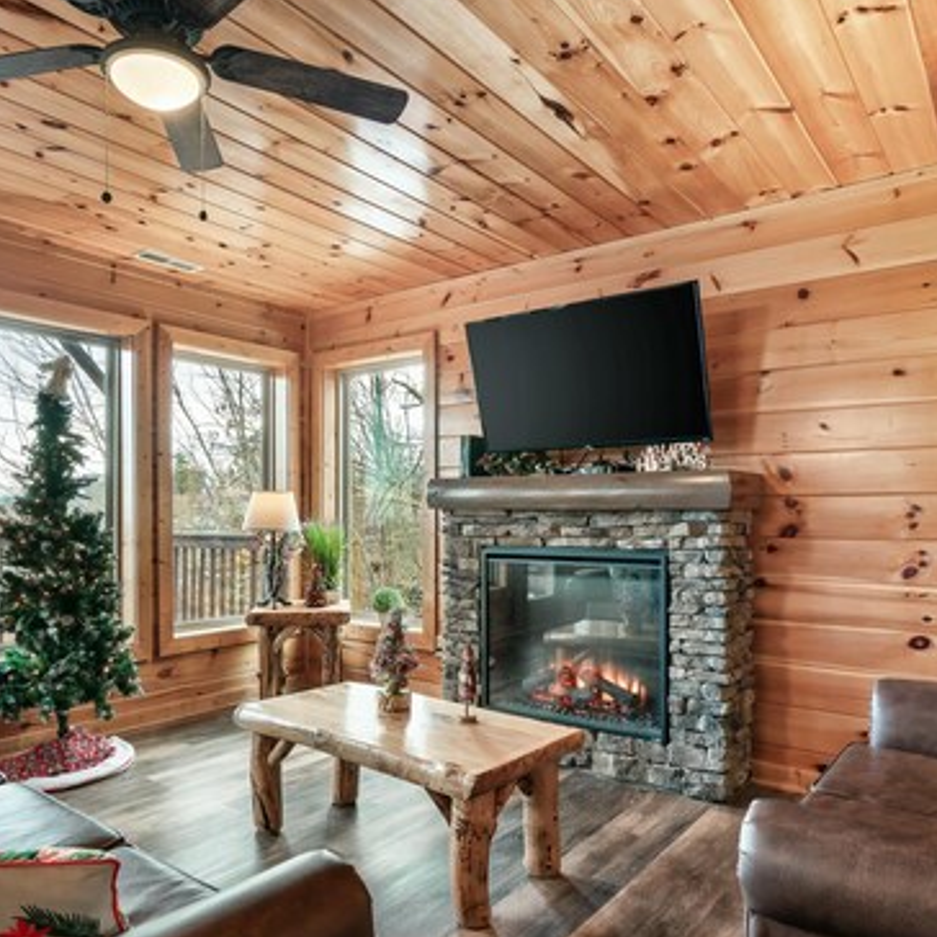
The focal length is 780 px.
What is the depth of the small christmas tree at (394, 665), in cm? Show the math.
Edges: (402, 608), (384, 711)
Real size ≈ 38.4 cm
Size in the image = √((402 - 384)² + (711 - 608)²) = 105 px
Depth = focal length · real size / size in the image = 780 · 38.4 / 105 = 285.3 cm
